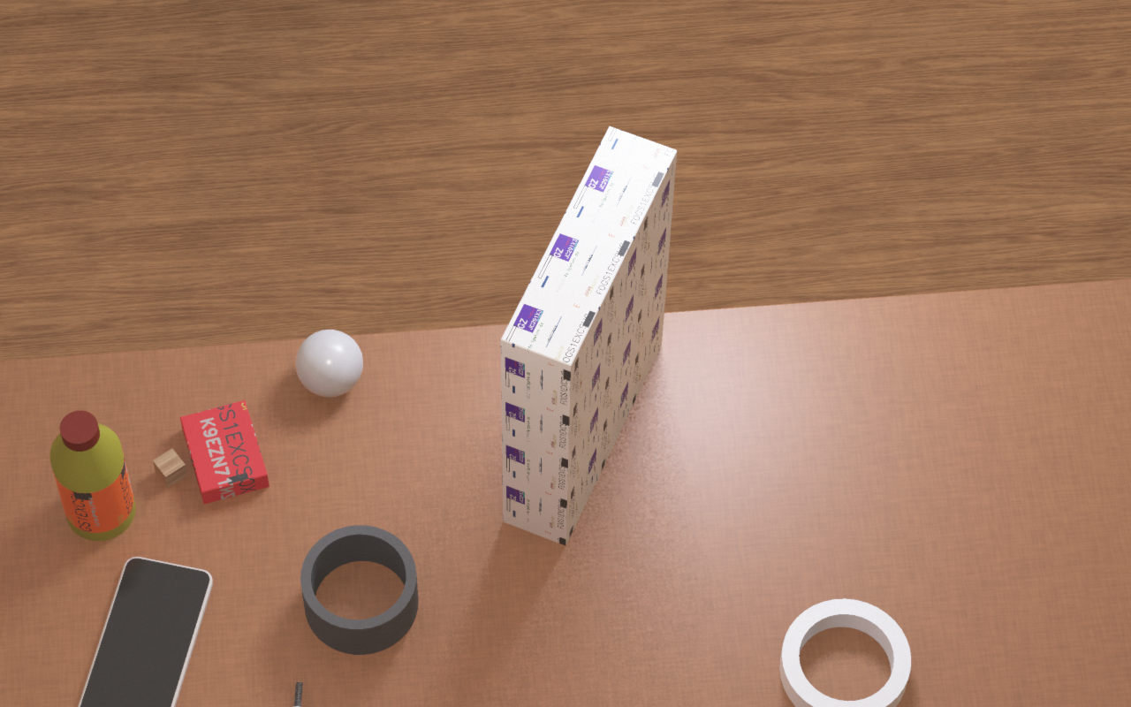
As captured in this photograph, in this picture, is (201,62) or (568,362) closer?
(568,362)

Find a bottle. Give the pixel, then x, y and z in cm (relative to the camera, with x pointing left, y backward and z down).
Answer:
(92,477), at (37.5, -234.8, 9.8)

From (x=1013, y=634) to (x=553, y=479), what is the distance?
0.397 meters

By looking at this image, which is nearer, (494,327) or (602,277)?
(602,277)

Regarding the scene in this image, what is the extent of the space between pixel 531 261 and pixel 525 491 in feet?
4.106

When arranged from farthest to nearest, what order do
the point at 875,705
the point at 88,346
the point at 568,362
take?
the point at 88,346
the point at 875,705
the point at 568,362

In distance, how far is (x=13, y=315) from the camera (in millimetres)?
3568

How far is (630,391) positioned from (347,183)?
1.269 metres

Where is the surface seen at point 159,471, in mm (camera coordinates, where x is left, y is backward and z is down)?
(336, -2452, 98)

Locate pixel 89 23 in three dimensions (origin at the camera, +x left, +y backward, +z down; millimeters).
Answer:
(608, -3791, -422)

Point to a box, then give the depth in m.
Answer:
(224, 452), 2.453 m

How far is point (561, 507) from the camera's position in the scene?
7.815 ft

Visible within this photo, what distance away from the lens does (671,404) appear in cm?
250.7

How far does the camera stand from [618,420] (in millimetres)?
2465

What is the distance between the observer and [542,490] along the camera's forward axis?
2370 millimetres

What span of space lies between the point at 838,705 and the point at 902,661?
2.59 inches

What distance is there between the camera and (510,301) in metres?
3.586

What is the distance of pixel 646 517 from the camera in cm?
245.2

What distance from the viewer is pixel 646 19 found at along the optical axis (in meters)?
3.806
